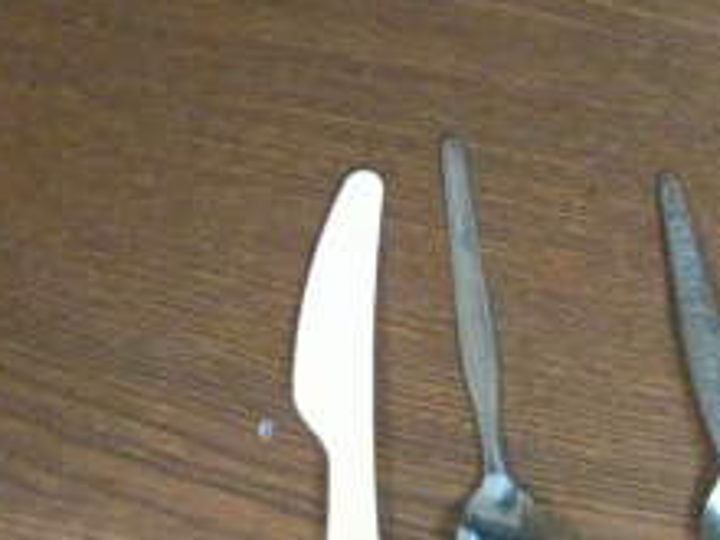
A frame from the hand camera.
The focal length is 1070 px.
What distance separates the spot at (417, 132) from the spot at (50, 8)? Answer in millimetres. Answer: 118 mm
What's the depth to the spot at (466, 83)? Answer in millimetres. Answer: 321 mm
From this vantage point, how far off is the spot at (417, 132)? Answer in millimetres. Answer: 319 mm
